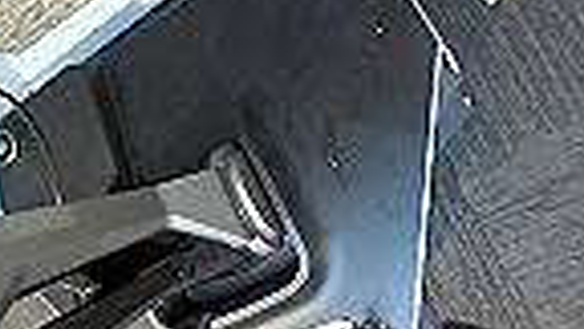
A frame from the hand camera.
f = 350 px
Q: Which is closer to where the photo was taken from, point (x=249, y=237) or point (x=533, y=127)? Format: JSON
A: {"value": "point (x=249, y=237)"}
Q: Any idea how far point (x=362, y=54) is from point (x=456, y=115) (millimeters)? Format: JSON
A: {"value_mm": 139}
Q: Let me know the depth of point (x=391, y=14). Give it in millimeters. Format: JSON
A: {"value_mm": 400}
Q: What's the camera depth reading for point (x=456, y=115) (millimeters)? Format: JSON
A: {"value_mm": 440}
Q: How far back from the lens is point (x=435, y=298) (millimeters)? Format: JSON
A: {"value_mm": 690}
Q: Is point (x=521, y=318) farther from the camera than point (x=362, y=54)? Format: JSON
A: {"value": true}
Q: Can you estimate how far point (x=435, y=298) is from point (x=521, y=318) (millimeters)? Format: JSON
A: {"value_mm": 145}
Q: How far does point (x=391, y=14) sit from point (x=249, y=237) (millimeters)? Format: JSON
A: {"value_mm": 288}
